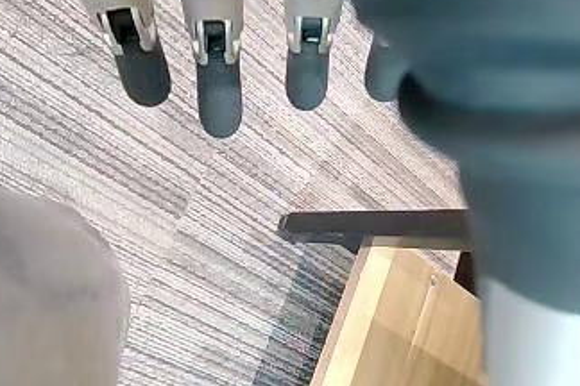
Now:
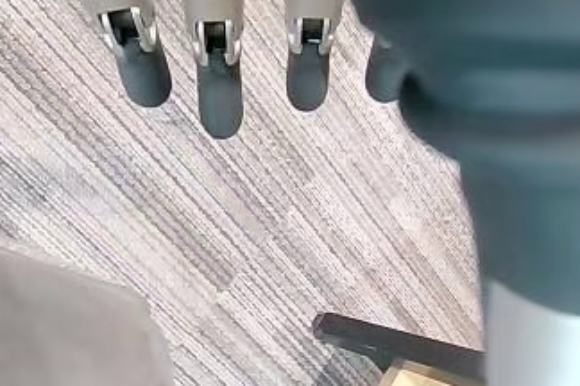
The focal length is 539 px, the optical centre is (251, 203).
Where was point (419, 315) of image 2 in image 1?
[379, 194]
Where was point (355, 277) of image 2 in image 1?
[310, 173]
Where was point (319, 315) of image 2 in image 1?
[283, 217]
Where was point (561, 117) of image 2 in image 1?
on the gripper
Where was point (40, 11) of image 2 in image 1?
out of view
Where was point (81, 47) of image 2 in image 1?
out of view
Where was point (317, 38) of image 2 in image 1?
on the gripper
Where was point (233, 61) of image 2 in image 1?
on the gripper
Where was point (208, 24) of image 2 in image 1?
on the gripper
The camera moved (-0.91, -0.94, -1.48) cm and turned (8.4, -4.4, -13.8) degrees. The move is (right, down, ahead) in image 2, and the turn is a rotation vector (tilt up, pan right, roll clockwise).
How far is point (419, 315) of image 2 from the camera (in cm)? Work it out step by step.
In image 1: (379, 194)
Lens distortion: small
With the camera's turn undone = (379, 194) rotated by (-8.4, 4.4, 13.8) degrees = (414, 310)
Shift in x = 414 − 419 = -5 px, too small to triangulate
Estimated depth ≈ 59.0 cm
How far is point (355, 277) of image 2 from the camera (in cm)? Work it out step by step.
In image 1: (310, 173)
Lens distortion: small
With the camera's turn undone = (310, 173) rotated by (-8.4, 4.4, 13.8) degrees = (348, 272)
Shift in x = 348 − 355 = -7 px, too small to triangulate
Estimated depth ≈ 54.6 cm
